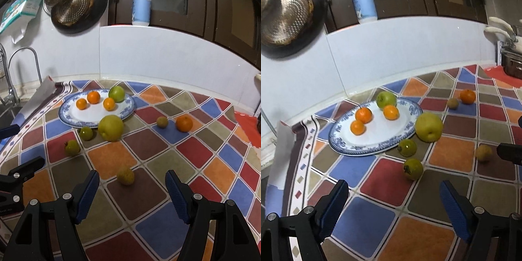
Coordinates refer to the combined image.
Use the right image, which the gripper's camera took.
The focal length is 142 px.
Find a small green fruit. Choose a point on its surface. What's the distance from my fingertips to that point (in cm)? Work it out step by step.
Where the fingertips would meet: pixel (392, 181), depth ≈ 13.1 cm
Small green fruit: pixel (413, 169), depth ≈ 17.9 cm
Forward = object depth − fingertip depth = 17.9 − 13.1 = 4.8 cm
Right of the fingertips ≈ 2.7 cm
Down from the fingertips ≈ -0.3 cm
Straight-line distance = √(forward² + right² + down²) = √(4.8² + 2.7² + (-0.3)²) = 5.5 cm
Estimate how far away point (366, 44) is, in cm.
32.4
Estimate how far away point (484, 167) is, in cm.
17.8
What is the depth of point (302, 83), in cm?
32.1
